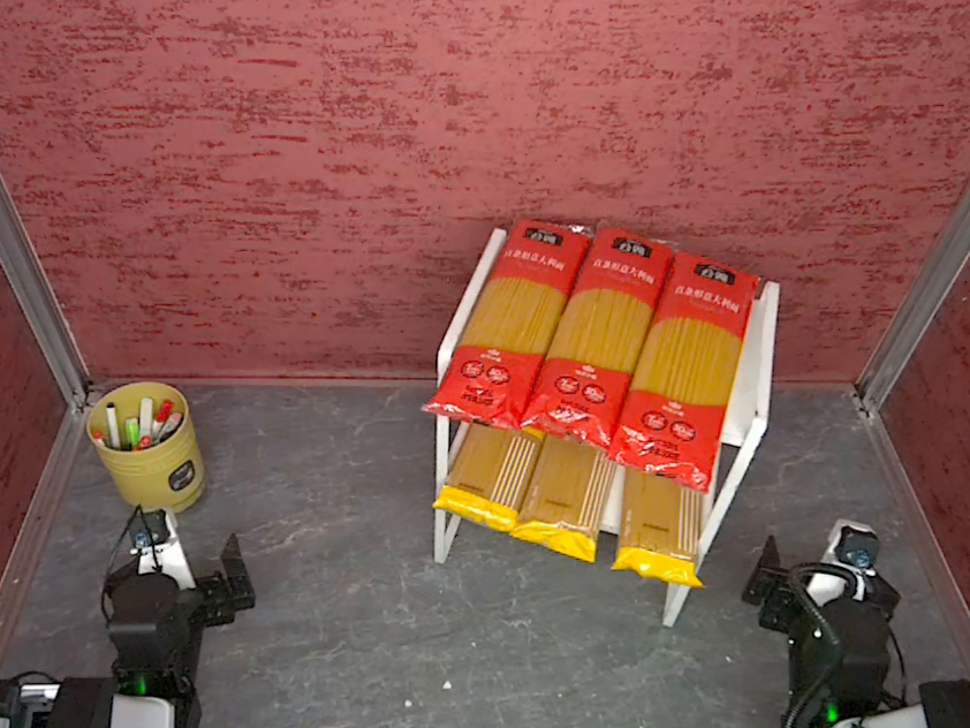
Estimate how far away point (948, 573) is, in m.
1.095
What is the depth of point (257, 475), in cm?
113.7
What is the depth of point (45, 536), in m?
1.080
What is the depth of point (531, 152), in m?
0.969
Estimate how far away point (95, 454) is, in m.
0.980
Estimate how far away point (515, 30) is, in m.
0.863
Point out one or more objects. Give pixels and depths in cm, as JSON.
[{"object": "yellow pen holder cup", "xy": [144, 437], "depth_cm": 102.8}]
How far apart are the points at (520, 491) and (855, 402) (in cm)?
66.1
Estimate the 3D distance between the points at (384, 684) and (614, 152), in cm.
66.7
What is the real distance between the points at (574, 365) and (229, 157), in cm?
51.6
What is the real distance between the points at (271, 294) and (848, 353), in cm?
84.0
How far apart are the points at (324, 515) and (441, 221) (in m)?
0.404
